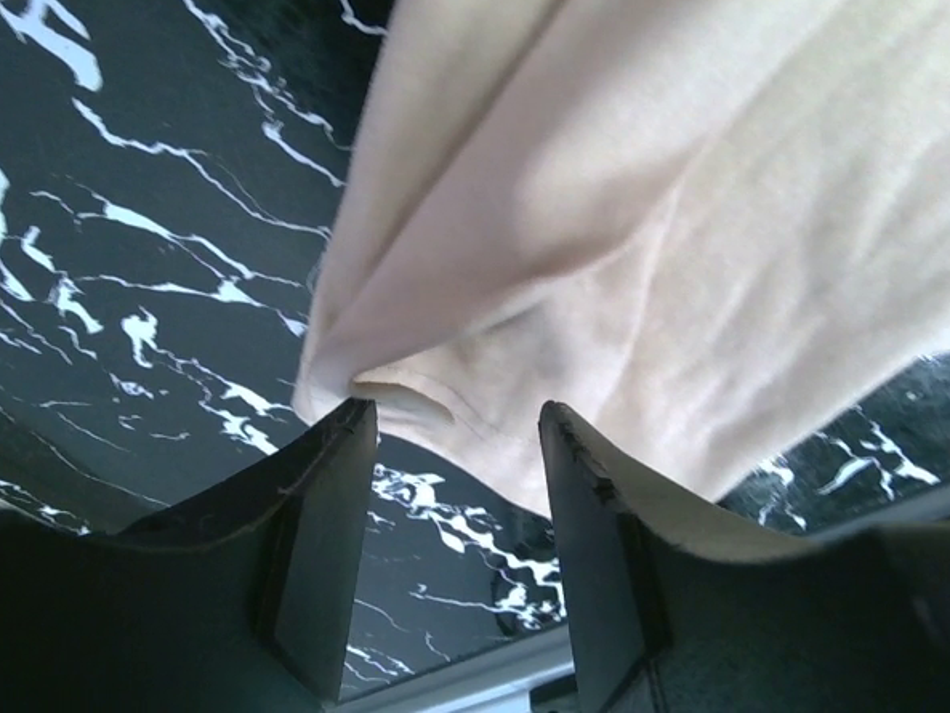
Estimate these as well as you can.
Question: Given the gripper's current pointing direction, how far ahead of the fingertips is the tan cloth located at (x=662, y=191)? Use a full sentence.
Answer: The fingertips would draw even with the tan cloth located at (x=662, y=191) after a forward move of 2.8 centimetres.

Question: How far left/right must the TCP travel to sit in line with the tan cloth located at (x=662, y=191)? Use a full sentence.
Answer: The left/right gap between the gripper fingers and the tan cloth located at (x=662, y=191) measures 4.4 centimetres to the right.

